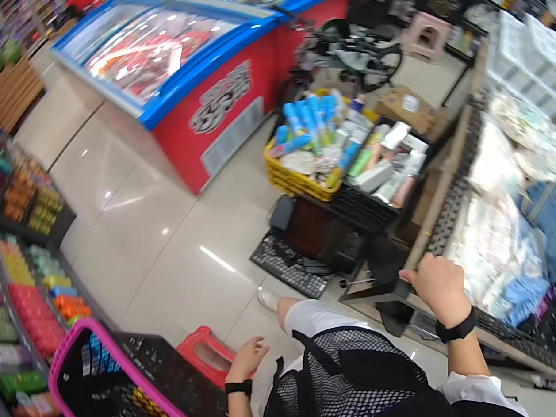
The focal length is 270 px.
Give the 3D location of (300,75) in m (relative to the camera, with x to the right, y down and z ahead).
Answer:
(0.098, -0.713, 1.329)

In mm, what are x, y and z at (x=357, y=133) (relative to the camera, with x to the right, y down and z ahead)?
(401, -386, 1311)

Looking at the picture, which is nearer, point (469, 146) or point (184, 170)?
point (469, 146)

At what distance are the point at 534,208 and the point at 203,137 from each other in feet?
4.30

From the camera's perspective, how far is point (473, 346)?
0.876ft

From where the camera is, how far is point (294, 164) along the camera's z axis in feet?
4.30

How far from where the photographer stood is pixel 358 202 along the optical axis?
3.760ft

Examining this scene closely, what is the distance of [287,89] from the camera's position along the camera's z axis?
138.4 centimetres

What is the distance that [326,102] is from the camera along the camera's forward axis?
4.116ft

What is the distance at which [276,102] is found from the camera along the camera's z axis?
5.126 ft

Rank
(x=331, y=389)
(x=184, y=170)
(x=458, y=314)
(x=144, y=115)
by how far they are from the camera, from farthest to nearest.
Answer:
(x=184, y=170)
(x=144, y=115)
(x=331, y=389)
(x=458, y=314)

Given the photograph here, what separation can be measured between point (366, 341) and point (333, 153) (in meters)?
0.98

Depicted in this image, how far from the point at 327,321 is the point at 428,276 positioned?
1.028 feet

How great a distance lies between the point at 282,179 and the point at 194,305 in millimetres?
1002

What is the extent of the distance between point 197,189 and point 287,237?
22.83 inches

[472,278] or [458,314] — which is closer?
[458,314]

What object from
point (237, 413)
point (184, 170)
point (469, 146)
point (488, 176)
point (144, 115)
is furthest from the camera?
point (184, 170)

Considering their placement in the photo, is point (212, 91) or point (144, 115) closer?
point (144, 115)

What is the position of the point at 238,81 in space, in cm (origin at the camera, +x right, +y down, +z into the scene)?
(-21.0, -60.7, 120.7)

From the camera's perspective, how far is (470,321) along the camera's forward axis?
0.27 m

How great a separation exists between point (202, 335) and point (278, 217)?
0.70 meters

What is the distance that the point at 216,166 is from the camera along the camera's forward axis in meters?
1.50

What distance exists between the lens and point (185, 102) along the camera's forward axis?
1029 millimetres
